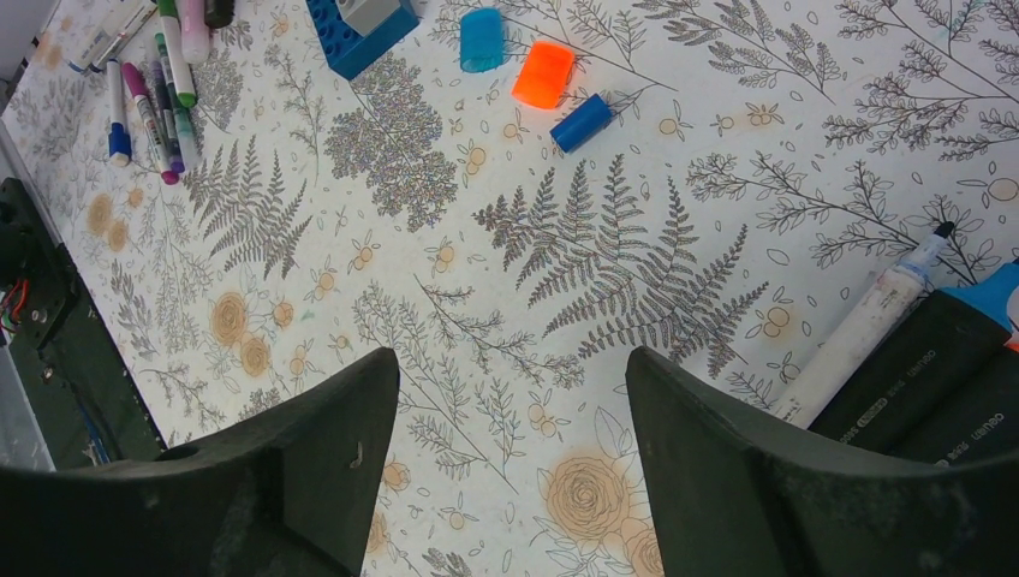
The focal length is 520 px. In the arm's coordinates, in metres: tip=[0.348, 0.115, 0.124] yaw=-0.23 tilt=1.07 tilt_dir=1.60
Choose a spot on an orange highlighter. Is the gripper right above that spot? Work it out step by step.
Orange highlighter: pixel (540, 87)
Where the gripper would land: (617, 362)
Offset right in the picture ≈ -0.034 m
Offset up in the picture ≈ 0.148 m
Picture right, in the arm's axes = (cos(yaw), sin(yaw)) = (cos(-0.23), sin(-0.23)) = (0.974, -0.228)
Picture up, in the arm's axes = (-sin(yaw), cos(yaw)) = (0.228, 0.974)
Move = offset right × picture right + offset up × picture up = -0.034 × (0.974, -0.228) + 0.148 × (0.228, 0.974) = (0.001, 0.152) m
Target = tip + move = (0.348, 0.115) + (0.001, 0.152) = (0.349, 0.267) m
Length of the move = √(0.001² + 0.152²) = 0.152 m
Lined up (within 0.02 m)? 0.152 ≥ 0.02, so no
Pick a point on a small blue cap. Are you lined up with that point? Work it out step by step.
Small blue cap: pixel (589, 119)
Where the gripper would land: (617, 362)
Offset right in the picture ≈ -0.006 m
Offset up in the picture ≈ 0.123 m
Picture right, in the arm's axes = (cos(yaw), sin(yaw)) = (cos(-0.23), sin(-0.23)) = (0.974, -0.228)
Picture up, in the arm's axes = (-sin(yaw), cos(yaw)) = (0.228, 0.974)
Move = offset right × picture right + offset up × picture up = -0.006 × (0.974, -0.228) + 0.123 × (0.228, 0.974) = (0.022, 0.121) m
Target = tip + move = (0.348, 0.115) + (0.022, 0.121) = (0.370, 0.236) m
Length of the move = √(0.022² + 0.121²) = 0.123 m
Lined up (within 0.02 m)? 0.123 ≥ 0.02, so no
